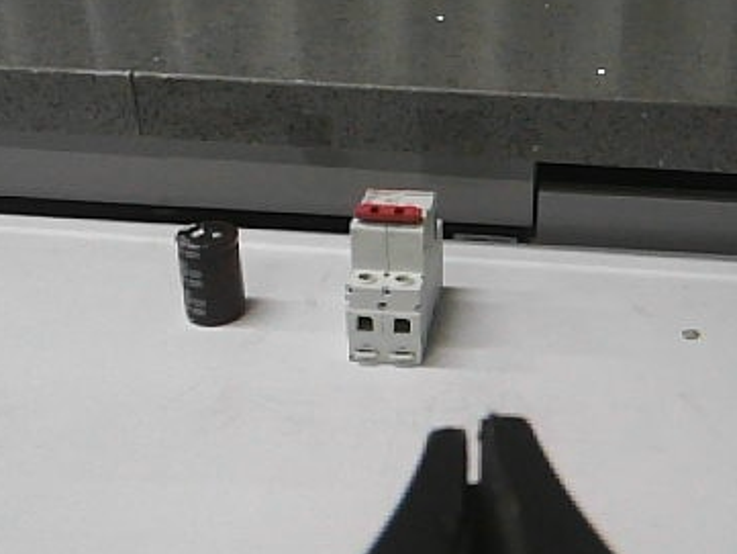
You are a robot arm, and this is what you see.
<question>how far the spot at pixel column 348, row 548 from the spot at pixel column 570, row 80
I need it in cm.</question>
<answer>Around 29.6 centimeters.</answer>
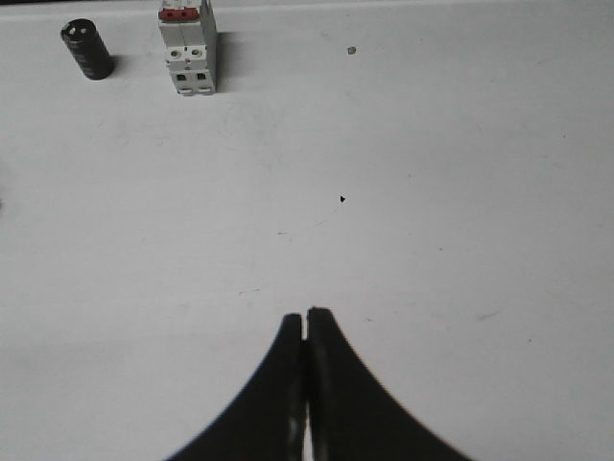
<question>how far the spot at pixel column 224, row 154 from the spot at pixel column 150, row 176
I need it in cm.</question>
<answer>Around 6.5 centimeters.</answer>
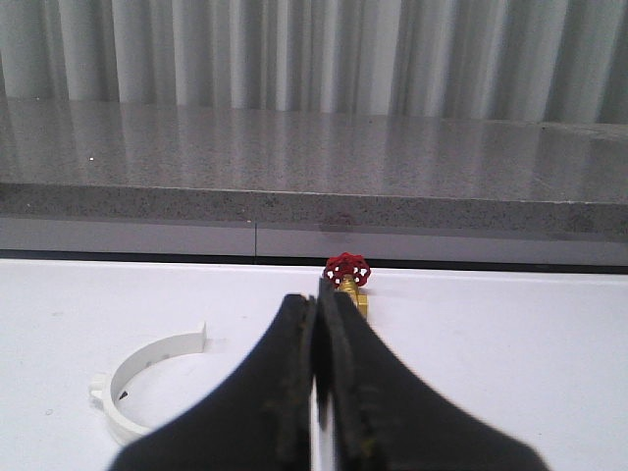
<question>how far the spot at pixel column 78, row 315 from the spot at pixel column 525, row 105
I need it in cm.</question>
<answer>Around 100.8 centimeters.</answer>
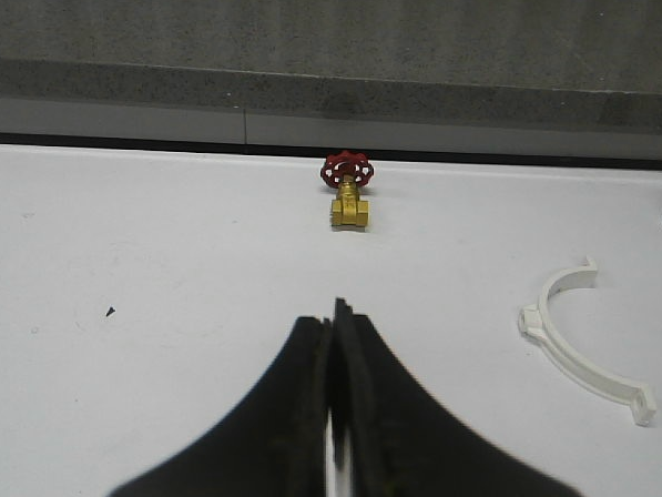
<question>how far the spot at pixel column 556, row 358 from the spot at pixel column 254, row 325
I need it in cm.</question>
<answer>Around 22.4 centimeters.</answer>
